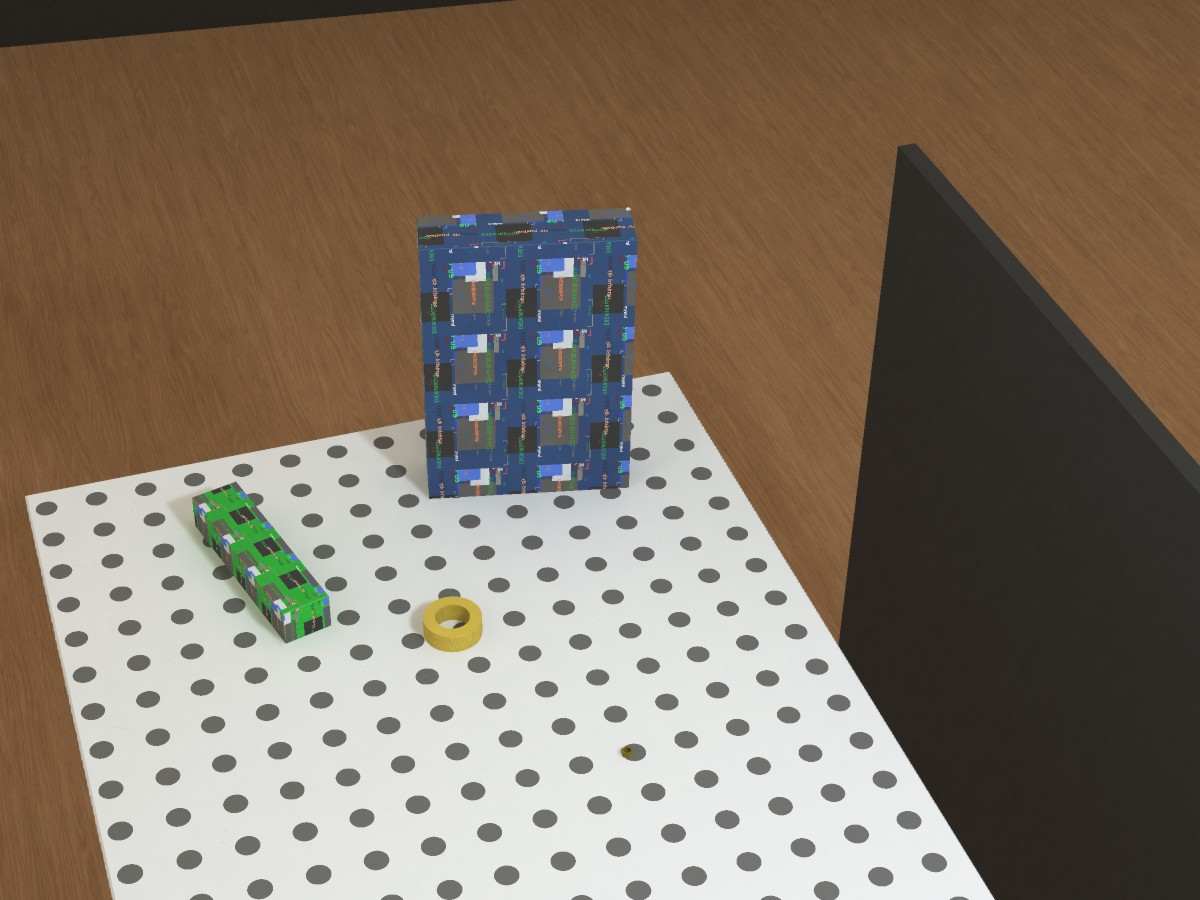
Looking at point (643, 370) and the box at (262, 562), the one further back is point (643, 370).
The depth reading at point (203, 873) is 1.77m.
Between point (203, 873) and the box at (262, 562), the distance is 0.34m.
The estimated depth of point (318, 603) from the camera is 1.97m.
